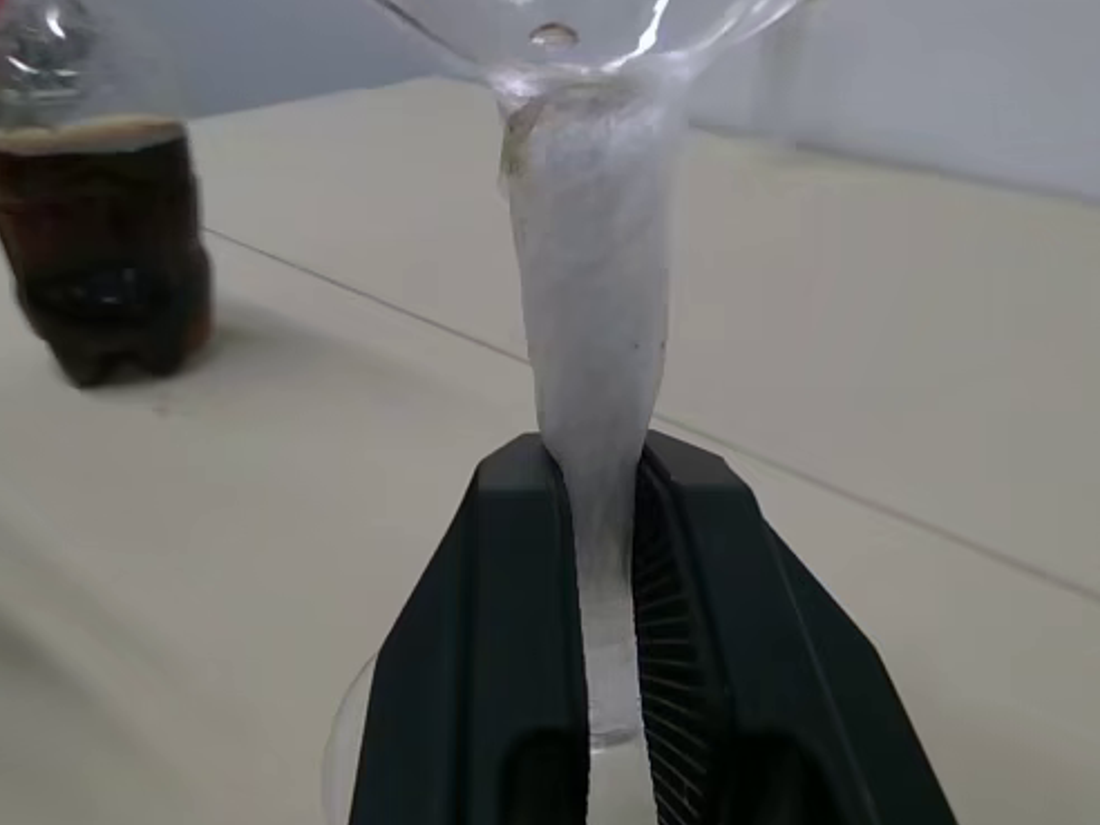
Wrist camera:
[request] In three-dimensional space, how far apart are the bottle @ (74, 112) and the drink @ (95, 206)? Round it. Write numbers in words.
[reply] One inch
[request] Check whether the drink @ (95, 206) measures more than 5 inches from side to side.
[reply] No
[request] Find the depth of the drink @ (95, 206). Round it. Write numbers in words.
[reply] Eleven inches
